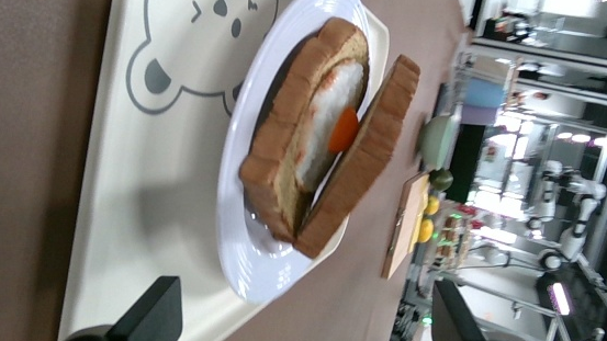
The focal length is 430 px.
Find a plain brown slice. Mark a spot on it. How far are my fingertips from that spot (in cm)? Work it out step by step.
Where the fingertips would meet: pixel (308, 302), depth ≈ 16.4 cm
Plain brown slice: pixel (369, 154), depth ≈ 24.1 cm
Ahead = object depth - fingertip depth = 24.1 - 16.4 = 7.7 cm
Right of the fingertips ≈ 3.0 cm
Down from the fingertips ≈ -5.5 cm
Distance = √(ahead² + right² + down²) = √(7.7² + 3.0² + (-5.5)²) = 9.9 cm
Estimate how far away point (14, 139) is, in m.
0.144
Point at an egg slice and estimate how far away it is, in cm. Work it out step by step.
Position in the image: (339, 90)
Edge pixels: (298, 182), (353, 60)
Size in the image = √((353 - 298)² + (182 - 60)²) = 134 px
Physical size ≈ 8.7 cm
Depth = focal length × physical size / size in the image = 430 × 8.7 / 134 = 27.9 cm
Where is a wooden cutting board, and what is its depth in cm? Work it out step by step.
Position in the image: (411, 211)
Edge pixels: (395, 270), (420, 173)
Size in the image = √((420 - 395)² + (270 - 173)²) = 100 px
Physical size ≈ 25.3 cm
Depth = focal length × physical size / size in the image = 430 × 25.3 / 100 = 108.8 cm
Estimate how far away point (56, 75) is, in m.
0.152
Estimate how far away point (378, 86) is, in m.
0.511
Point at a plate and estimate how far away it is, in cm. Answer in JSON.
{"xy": [261, 265], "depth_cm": 27.5}
